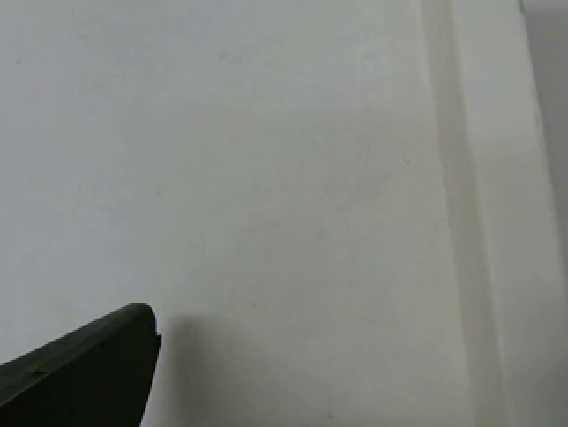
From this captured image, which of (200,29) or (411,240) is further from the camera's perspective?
(200,29)

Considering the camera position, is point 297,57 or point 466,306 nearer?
point 466,306

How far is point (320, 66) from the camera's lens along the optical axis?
0.176 m

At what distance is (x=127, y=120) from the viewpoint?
0.588 ft

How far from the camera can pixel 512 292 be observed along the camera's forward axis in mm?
124

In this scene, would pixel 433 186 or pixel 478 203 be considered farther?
pixel 433 186

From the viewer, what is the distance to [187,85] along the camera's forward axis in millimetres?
180

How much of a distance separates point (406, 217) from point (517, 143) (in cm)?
3.9

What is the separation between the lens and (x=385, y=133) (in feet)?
0.556

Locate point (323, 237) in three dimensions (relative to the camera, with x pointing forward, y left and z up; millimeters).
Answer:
(164, -10, -6)

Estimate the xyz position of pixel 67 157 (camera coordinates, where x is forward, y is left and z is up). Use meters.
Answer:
(0.178, 0.052, 0.013)

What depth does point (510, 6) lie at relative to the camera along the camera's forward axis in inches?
5.39

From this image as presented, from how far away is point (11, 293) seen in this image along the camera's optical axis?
0.557 feet

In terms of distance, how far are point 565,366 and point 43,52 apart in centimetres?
14.8

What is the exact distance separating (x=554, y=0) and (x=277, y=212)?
35.1 cm

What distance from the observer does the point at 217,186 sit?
0.171m

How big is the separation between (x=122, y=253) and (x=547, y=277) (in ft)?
0.321
